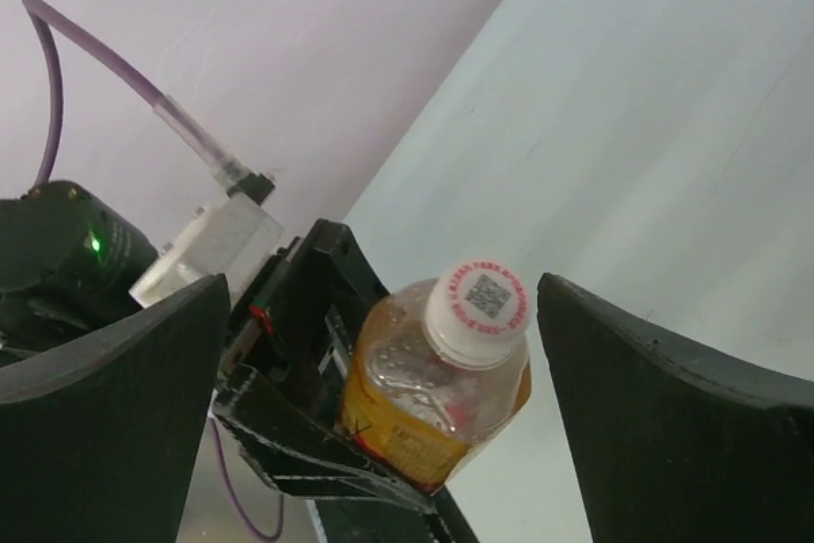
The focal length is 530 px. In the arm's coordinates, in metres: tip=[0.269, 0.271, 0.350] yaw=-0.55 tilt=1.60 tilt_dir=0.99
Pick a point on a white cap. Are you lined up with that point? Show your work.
White cap: at (468, 331)
Spot straight below the gripper: (753, 507)
Gap right in the picture ≈ 0.006 m (measured in the arm's xy plane; from this camera angle, the point appears left of the landing spot)
Gap up in the picture ≈ -0.004 m
Picture right, in the arm's axes = (cos(yaw), sin(yaw)) = (cos(-0.55), sin(-0.55)) = (0.853, -0.523)
Picture up, in the arm's axes = (-sin(yaw), cos(yaw)) = (0.523, 0.853)
Move = gap right × picture right + gap up × picture up = 0.006 × (0.853, -0.523) + (-0.004) × (0.523, 0.853) = (0.003, -0.007) m
New position = tip + move = (0.269, 0.271) + (0.003, -0.007) = (0.272, 0.264) m
Distance to move = √(0.003² + (-0.007)²) = 0.008 m
Lined up (within 0.02 m)? 0.008 < 0.02, so yes
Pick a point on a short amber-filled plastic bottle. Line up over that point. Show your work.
Short amber-filled plastic bottle: at (438, 379)
Spot straight below the gripper: (753, 507)
Gap right in the picture ≈ -0.014 m
Gap up in the picture ≈ -0.010 m (measured in the arm's xy plane; from this camera angle, the point appears above the landing spot)
Picture right, in the arm's axes = (cos(yaw), sin(yaw)) = (cos(-0.55), sin(-0.55)) = (0.853, -0.523)
Picture up, in the arm's axes = (-sin(yaw), cos(yaw)) = (0.523, 0.853)
Move = gap right × picture right + gap up × picture up = -0.014 × (0.853, -0.523) + (-0.010) × (0.523, 0.853) = (-0.017, -0.001) m
New position = tip + move = (0.269, 0.271) + (-0.017, -0.001) = (0.252, 0.270) m
Distance to move = √((-0.017)² + (-0.001)²) = 0.017 m
Lined up already (within 0.02 m)? 0.017 < 0.02, so yes
